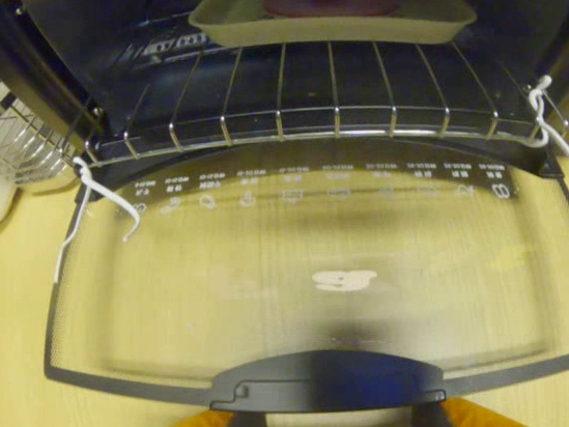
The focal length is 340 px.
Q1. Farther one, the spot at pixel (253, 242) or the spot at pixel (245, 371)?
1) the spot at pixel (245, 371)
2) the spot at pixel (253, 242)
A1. 2

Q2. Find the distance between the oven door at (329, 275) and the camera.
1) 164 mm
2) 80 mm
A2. 1

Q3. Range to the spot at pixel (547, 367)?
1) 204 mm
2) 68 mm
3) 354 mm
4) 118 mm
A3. 4

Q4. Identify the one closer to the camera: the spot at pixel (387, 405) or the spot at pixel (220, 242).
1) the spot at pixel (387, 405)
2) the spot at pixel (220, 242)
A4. 1

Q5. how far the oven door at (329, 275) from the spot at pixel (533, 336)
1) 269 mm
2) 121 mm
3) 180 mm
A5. 2

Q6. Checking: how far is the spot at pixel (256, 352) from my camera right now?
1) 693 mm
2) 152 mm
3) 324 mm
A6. 2

